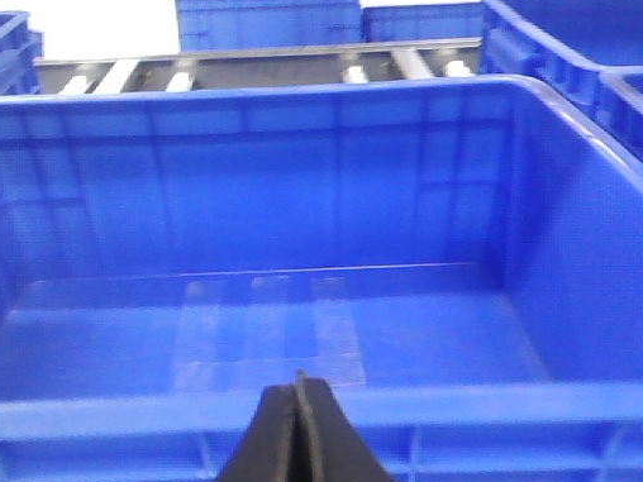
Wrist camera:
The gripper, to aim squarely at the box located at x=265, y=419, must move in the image up.
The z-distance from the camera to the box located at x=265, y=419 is ten centimetres.
